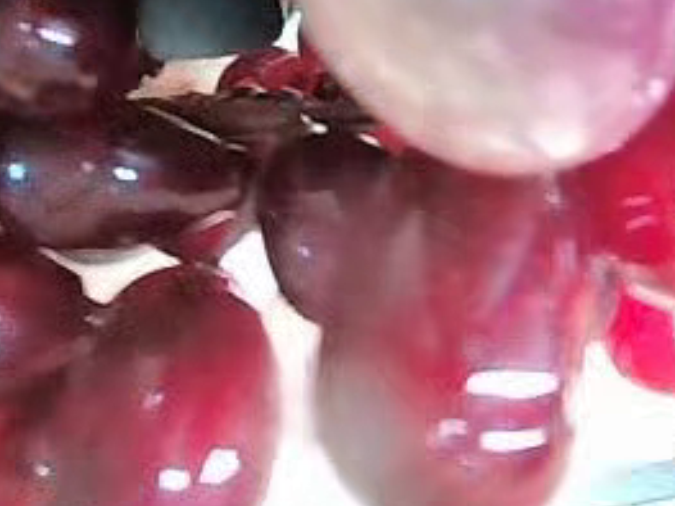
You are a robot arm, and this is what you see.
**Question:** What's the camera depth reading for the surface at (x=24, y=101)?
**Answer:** approx. 0.085 m

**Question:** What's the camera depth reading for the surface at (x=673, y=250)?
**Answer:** approx. 0.072 m

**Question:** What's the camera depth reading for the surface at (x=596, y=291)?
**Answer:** approx. 0.076 m

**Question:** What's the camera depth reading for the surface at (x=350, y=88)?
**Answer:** approx. 0.069 m

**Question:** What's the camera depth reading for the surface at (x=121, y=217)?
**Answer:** approx. 0.089 m

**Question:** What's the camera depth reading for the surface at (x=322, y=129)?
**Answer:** approx. 0.089 m

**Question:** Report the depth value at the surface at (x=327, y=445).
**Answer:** approx. 0.080 m

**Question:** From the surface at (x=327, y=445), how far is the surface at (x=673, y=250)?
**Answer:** approx. 0.038 m

